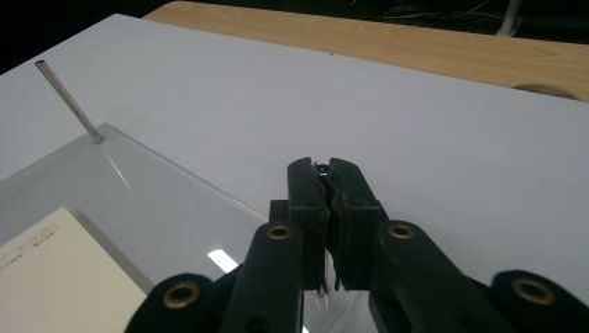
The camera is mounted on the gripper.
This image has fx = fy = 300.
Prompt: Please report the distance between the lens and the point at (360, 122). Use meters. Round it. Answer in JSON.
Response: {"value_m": 0.20}

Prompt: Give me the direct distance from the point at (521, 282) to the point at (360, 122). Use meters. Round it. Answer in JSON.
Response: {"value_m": 0.16}

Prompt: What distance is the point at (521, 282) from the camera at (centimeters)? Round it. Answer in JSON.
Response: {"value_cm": 5}

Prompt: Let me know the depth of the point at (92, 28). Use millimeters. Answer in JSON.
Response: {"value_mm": 432}

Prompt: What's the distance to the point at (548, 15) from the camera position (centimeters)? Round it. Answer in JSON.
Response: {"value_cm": 140}

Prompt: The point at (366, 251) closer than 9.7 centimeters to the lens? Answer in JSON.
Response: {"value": true}

